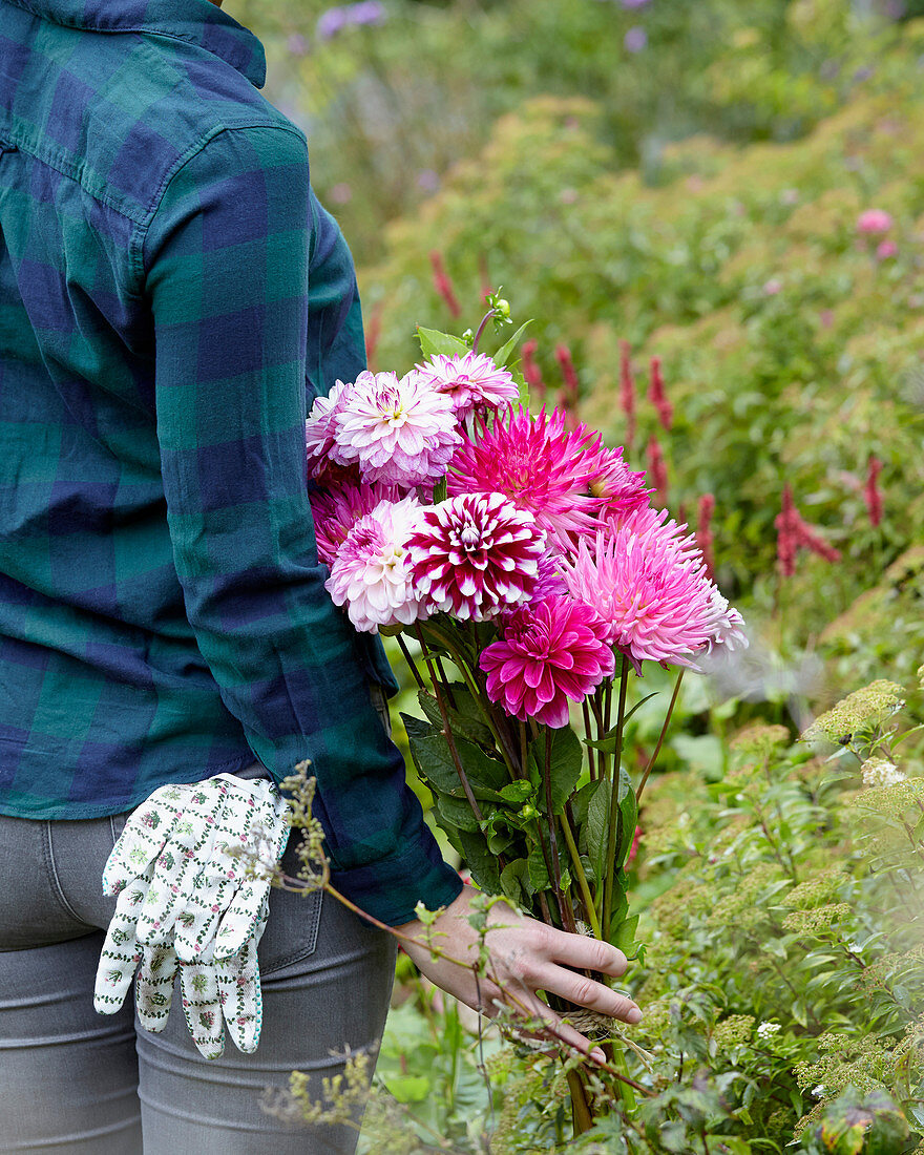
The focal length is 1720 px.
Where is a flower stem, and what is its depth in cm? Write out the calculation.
Position in the image: (614, 805)
Endpoints: (605, 939), (624, 655)
Span in pixels = √((624 - 605)² + (939 - 655)²) = 285 px
Actual span ≈ 20.8 cm
Distance = focal length × actual span / span in pixels = 1720 × 20.8 / 285 = 125.5 cm
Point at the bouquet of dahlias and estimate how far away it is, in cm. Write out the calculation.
Position in the image: (508, 614)
Endpoints: (422, 332), (624, 949)
Span in pixels = √((624 - 422)² + (949 - 332)²) = 649 px
Actual span ≈ 45.5 cm
Distance = focal length × actual span / span in pixels = 1720 × 45.5 / 649 = 120.6 cm
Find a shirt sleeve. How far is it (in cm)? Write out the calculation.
Position in the image: (265, 507)
Endpoints: (195, 154), (369, 911)
Span in pixels = √((369 - 195)² + (911 - 154)²) = 777 px
Actual span ≈ 51.3 cm
Distance = focal length × actual span / span in pixels = 1720 × 51.3 / 777 = 113.6 cm
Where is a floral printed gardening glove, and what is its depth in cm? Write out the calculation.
Position in the image: (193, 908)
Endpoints: (200, 1051), (211, 778)
Span in pixels = √((211 - 200)² + (1051 - 778)²) = 273 px
Actual span ≈ 18.7 cm
Distance = focal length × actual span / span in pixels = 1720 × 18.7 / 273 = 117.8 cm
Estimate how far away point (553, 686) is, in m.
1.148
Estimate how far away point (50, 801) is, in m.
1.202
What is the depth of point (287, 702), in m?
1.161
